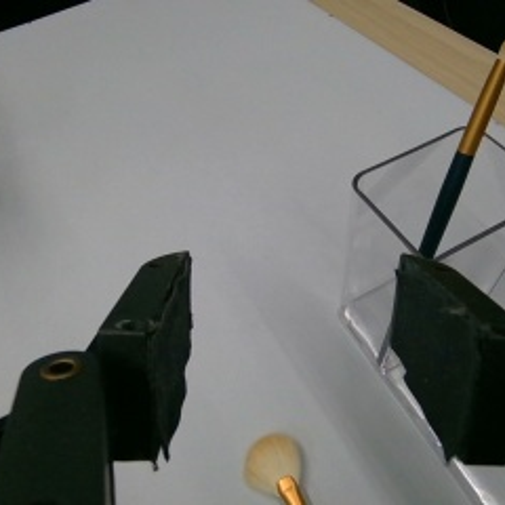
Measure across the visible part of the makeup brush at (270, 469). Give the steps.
Actual size ≈ 2.5 cm
Opposite edges: (245, 469), (299, 469)
Apparent size = 299 − 245 = 54 px
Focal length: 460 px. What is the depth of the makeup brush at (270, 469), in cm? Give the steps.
Depth = focal length × actual size / apparent size = 460 × 2.5 / 54 = 21.3 cm
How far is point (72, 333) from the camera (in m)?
0.26
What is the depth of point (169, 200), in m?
0.32
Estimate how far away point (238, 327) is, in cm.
25.4
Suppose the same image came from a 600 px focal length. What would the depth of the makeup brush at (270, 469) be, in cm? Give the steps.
Depth = focal length × actual size / apparent size = 600 × 2.5 / 54 = 27.8 cm
